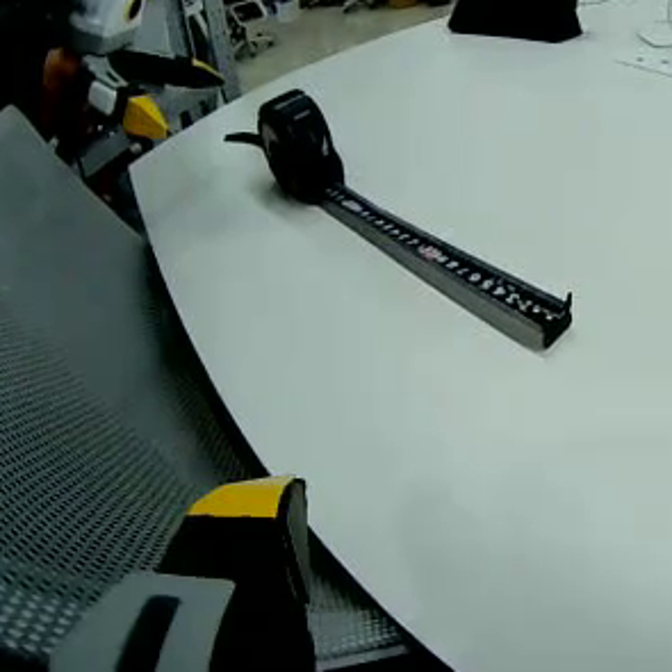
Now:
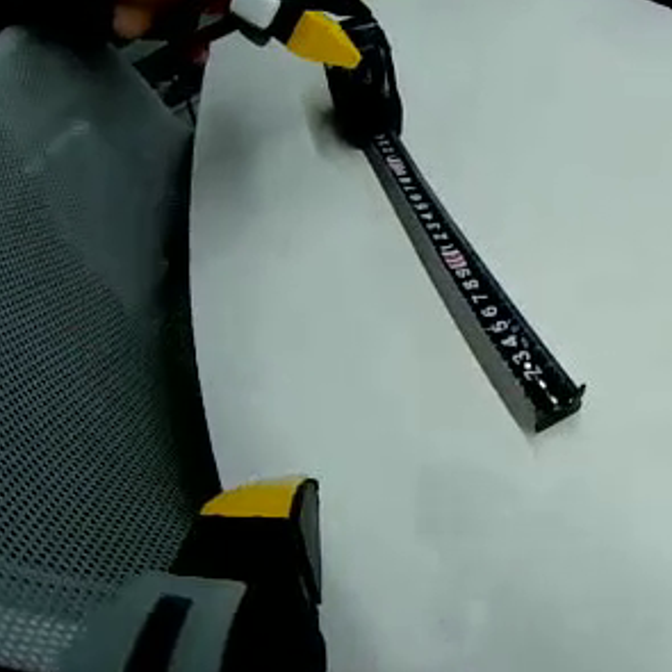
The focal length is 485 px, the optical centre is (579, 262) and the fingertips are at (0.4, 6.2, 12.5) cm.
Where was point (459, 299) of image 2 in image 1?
[443, 278]
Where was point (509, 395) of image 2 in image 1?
[509, 328]
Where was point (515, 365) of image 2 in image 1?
[511, 304]
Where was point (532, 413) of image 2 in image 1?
[539, 333]
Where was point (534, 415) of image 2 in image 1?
[540, 335]
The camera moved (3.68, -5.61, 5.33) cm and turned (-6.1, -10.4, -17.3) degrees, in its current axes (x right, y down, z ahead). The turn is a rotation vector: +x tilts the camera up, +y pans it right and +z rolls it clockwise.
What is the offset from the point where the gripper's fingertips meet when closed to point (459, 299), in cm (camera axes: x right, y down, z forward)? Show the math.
Match in image 1: (443, 278)
Lens distortion: small
With the camera's turn undone = (443, 278) rotated by (6.1, 10.4, 17.3) degrees = (542, 200)
Parallax in y = 200 − 299 = -99 px
Pixels from centre = 200 − 262 = -62 px
Depth = (focal length × move down − pixels from centre × move ahead) ÷ parallax = (485 × (-5.61) − (-62) × 5.33) ÷ (-99) = (-2720.85 − (-330.46)) ÷ (-99) = -2390.39 ÷ (-99) = 24.1 cm
Right of the camera ≈ -6.1 cm
Down from the camera ≈ 1.9 cm
Offset = (right, down, depth) − fingertips = (-6.1, 1.9, 24.1) − (0.4, 6.2, 12.5) = (-6.5, -4.3, 11.6) cm
Between the fingers? no
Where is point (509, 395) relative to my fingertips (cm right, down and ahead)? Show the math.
Match in image 1: (509, 328)
Lens distortion: small
With the camera's turn undone = (509, 328) rotated by (6.1, 10.4, 17.3) degrees = (588, 266)
Parallax in y = 266 − 395 = -129 px
Pixels from centre = 266 − 262 = 4 px
Depth = (focal length × move down − pixels from centre × move ahead) ÷ parallax = (485 × (-5.61) − 4 × 5.33) ÷ (-129) = (-2720.85 − 21.32) ÷ (-129) = -2742.17 ÷ (-129) = 21.3 cm
Right of the camera ≈ -3.2 cm
Down from the camera ≈ 6.0 cm
Offset = (right, down, depth) − fingertips = (-3.2, 6.0, 21.3) − (0.4, 6.2, 12.5) = (-3.6, -0.2, 8.8) cm
Between the fingers? no
